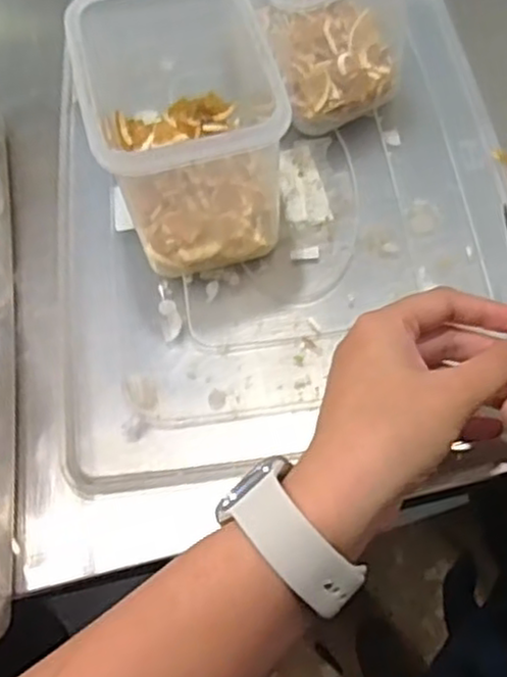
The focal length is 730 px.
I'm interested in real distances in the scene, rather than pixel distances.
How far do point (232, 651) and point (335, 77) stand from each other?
338mm

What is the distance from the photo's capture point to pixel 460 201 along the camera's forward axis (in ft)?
1.464

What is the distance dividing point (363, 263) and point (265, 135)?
4.76 inches

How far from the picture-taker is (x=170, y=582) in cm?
28.8

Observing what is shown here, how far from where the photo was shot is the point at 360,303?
43.0 centimetres

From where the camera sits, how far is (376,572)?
1.070 m

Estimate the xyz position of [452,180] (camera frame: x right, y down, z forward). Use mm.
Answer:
(128, -102, 455)

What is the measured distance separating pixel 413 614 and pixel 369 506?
851 mm

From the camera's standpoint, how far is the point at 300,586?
284 mm

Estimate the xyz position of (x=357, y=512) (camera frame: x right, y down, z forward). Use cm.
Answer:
(4.1, 6.7, 28.7)

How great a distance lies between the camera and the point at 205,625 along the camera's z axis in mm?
279

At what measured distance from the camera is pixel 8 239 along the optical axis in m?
0.461

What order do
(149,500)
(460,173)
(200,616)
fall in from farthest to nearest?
(460,173) > (149,500) > (200,616)

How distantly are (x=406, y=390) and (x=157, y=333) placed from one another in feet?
0.573

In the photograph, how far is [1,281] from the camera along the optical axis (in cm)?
44.7

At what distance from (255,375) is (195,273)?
7.2 centimetres

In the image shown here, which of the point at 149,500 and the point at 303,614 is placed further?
the point at 149,500

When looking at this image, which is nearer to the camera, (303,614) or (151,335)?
(303,614)

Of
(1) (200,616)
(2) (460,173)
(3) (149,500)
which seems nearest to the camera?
(1) (200,616)

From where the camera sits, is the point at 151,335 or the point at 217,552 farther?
the point at 151,335

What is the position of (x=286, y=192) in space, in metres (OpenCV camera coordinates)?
(0.021, -0.094, 0.463)

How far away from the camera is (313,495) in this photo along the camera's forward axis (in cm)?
28.8

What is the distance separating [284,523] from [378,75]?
1.011ft
